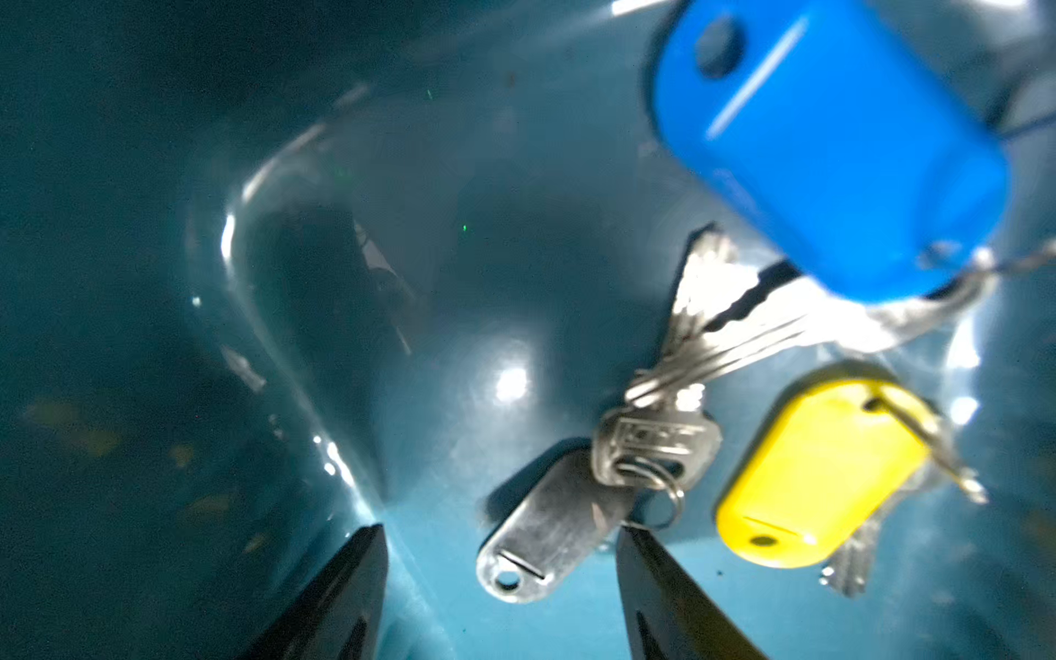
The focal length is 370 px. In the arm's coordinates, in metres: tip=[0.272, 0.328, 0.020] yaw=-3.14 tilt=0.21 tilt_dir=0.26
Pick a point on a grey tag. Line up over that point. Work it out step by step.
Grey tag: pixel (543, 532)
Where the gripper would land: (516, 534)
Error right in the picture ≈ 0.007 m
Error up in the picture ≈ 0.003 m
Picture right, in the arm's axes = (cos(yaw), sin(yaw)) = (cos(-3.14), sin(-3.14)) = (-1.000, -0.002)
Picture up, in the arm's axes = (-sin(yaw), cos(yaw)) = (0.002, -1.000)
Move = error right × picture right + error up × picture up = 0.007 × (-1.000, -0.002) + 0.003 × (0.002, -1.000) = (-0.007, -0.003) m
Goal = tip + move = (0.272, 0.328) + (-0.007, -0.003) = (0.265, 0.325) m
Length of the move = √((-0.007)² + (-0.003)²) = 0.008 m
Lined up before moving (within 0.02 m)? 0.008 < 0.02, so yes
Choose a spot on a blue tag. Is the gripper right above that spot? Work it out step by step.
Blue tag: pixel (829, 144)
Where the gripper would land: (516, 534)
Error right in the picture ≈ 0.041 m
Error up in the picture ≈ 0.087 m
Picture right, in the arm's axes = (cos(yaw), sin(yaw)) = (cos(-3.14), sin(-3.14)) = (-1.000, -0.002)
Picture up, in the arm's axes = (-sin(yaw), cos(yaw)) = (0.002, -1.000)
Move = error right × picture right + error up × picture up = 0.041 × (-1.000, -0.002) + 0.087 × (0.002, -1.000) = (-0.041, -0.087) m
Goal = tip + move = (0.272, 0.328) + (-0.041, -0.087) = (0.231, 0.241) m
Length of the move = √((-0.041)² + (-0.087)²) = 0.096 m
Lined up (within 0.02 m)? 0.096 ≥ 0.02, so no
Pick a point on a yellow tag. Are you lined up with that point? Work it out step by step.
Yellow tag: pixel (818, 474)
Where the gripper would land: (516, 534)
Error right in the picture ≈ 0.061 m
Error up in the picture ≈ 0.032 m
Picture right, in the arm's axes = (cos(yaw), sin(yaw)) = (cos(-3.14), sin(-3.14)) = (-1.000, -0.002)
Picture up, in the arm's axes = (-sin(yaw), cos(yaw)) = (0.002, -1.000)
Move = error right × picture right + error up × picture up = 0.061 × (-1.000, -0.002) + 0.032 × (0.002, -1.000) = (-0.061, -0.032) m
Goal = tip + move = (0.272, 0.328) + (-0.061, -0.032) = (0.211, 0.296) m
Length of the move = √((-0.061)² + (-0.032)²) = 0.069 m
Lined up (within 0.02 m)? 0.069 ≥ 0.02, so no
